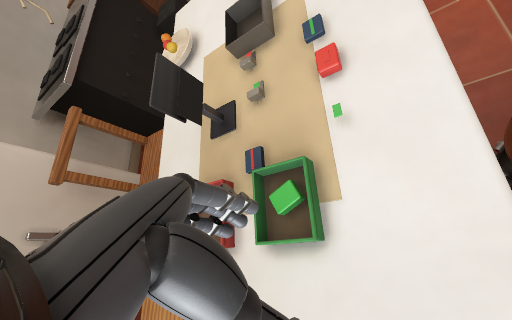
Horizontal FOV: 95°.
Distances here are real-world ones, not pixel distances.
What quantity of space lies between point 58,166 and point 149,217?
1431mm

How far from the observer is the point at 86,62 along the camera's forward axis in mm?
1704

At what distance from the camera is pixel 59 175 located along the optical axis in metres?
1.15

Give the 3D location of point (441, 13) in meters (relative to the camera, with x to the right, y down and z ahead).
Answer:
(0.921, -0.727, 1.161)

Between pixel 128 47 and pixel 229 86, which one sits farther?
pixel 128 47

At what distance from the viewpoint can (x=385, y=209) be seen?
1.295ft

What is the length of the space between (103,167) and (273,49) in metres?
1.40

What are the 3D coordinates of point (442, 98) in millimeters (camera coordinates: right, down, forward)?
(311, -103, 391)

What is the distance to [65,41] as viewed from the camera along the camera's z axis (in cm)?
180.1

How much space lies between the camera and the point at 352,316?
1.249 ft

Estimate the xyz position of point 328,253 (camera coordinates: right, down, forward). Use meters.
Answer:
(0.133, 0.171, 0.429)

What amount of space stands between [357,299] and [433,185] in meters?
0.22

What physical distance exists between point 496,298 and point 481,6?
1.38m

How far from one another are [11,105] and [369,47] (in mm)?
2553

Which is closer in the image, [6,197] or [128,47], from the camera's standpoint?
[6,197]

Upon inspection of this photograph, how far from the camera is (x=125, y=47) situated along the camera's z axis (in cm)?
200.7

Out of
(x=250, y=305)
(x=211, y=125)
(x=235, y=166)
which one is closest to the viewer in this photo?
(x=250, y=305)

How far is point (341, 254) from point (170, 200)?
15.86 inches

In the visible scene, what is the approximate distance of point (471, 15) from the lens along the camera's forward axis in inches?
42.62

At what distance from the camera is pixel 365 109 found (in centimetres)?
46.2

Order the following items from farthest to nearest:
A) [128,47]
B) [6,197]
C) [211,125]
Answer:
[128,47], [6,197], [211,125]

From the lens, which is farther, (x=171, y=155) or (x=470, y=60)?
(x=470, y=60)

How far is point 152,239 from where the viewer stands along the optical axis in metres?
0.07
